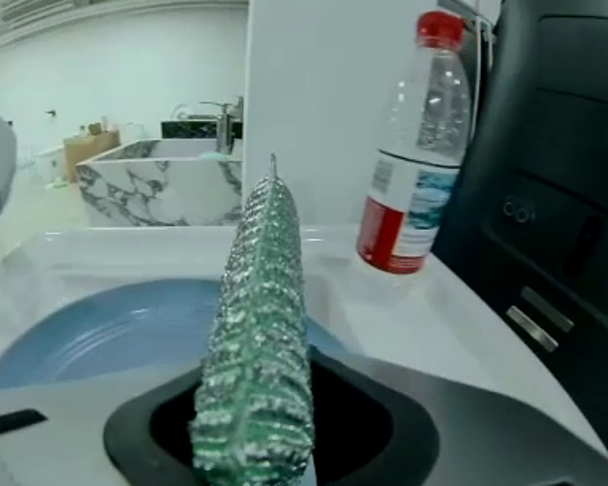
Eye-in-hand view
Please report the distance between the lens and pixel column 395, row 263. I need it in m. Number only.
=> 0.192
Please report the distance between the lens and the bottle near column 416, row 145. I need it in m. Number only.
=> 0.149
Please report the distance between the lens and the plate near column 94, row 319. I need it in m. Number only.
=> 0.141
